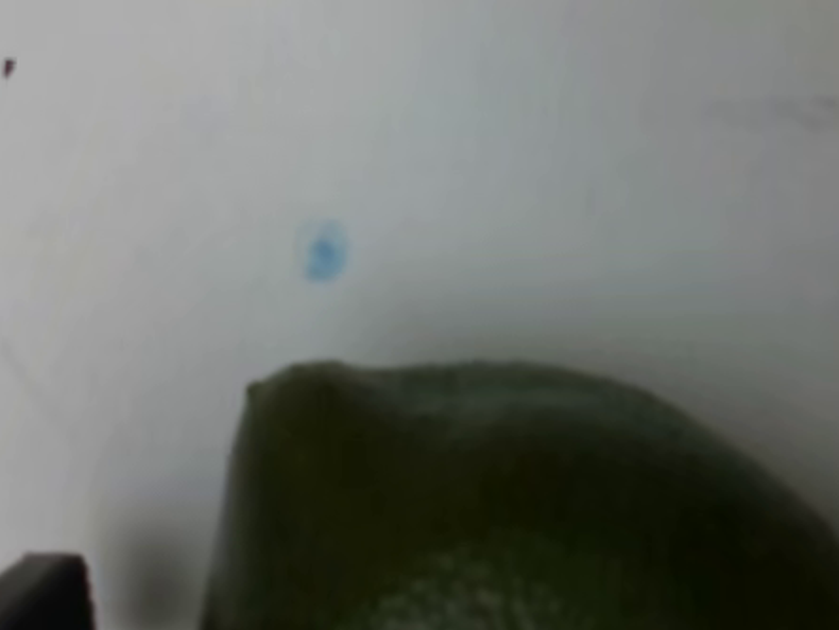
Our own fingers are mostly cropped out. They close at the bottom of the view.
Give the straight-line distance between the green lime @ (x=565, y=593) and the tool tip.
3.8 cm
